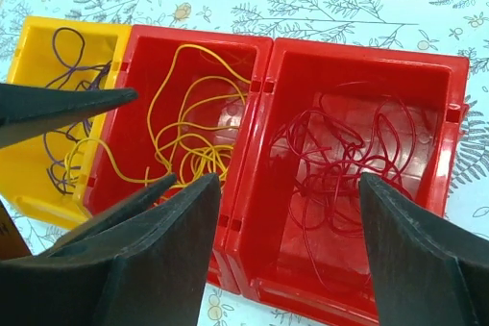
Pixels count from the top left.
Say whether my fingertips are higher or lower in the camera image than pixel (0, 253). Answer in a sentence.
The fingertips are higher in the camera image.
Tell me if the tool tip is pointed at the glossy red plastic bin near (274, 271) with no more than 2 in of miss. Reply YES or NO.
NO
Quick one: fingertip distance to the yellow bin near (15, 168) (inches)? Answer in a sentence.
Right now, the yellow bin near (15, 168) is 12.2 in from the gripper tips.
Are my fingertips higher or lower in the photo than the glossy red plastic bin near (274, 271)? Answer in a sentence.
In the photo, the fingertips appear higher than the glossy red plastic bin near (274, 271).
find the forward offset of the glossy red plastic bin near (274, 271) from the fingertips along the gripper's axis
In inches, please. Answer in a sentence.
For the fingertips to be even with the glossy red plastic bin near (274, 271), the arm must advance 0.7 in.
